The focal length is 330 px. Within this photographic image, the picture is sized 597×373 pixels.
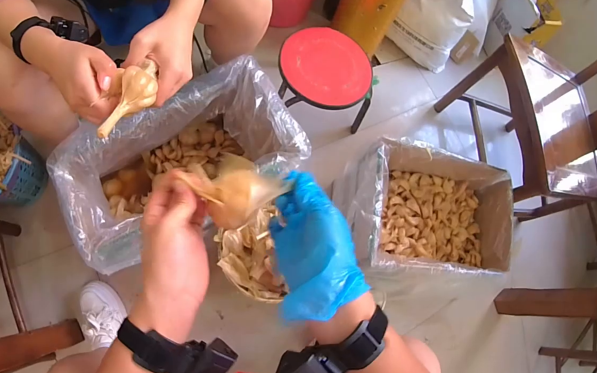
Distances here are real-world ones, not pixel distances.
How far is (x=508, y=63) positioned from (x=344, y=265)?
0.740m

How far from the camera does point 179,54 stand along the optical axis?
32.7 centimetres

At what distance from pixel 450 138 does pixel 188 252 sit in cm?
100.8

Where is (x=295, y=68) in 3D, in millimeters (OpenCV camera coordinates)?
(1, -264, 700)

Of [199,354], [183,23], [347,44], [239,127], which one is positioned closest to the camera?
[199,354]

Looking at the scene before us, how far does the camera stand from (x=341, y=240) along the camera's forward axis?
11.02 inches

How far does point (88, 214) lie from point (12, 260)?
1.416ft

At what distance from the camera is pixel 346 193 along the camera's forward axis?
2.363ft

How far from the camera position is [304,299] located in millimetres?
249

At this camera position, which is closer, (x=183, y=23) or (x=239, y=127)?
(x=183, y=23)

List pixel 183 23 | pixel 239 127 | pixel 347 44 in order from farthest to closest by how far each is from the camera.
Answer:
pixel 347 44, pixel 239 127, pixel 183 23

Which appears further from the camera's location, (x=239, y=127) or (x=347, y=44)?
(x=347, y=44)

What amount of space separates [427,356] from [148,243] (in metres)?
0.364

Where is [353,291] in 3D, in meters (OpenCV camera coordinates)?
(0.048, 0.085, 0.258)

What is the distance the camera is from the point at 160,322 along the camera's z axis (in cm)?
24.1

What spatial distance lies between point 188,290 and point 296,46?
2.066ft

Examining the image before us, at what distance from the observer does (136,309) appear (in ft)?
0.798

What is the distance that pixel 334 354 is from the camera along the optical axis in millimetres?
251

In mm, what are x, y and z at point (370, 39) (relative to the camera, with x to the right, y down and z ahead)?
(221, -405, 845)

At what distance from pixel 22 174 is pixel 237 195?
0.655 metres

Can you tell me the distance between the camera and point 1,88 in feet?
1.057

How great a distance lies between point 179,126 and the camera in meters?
0.585
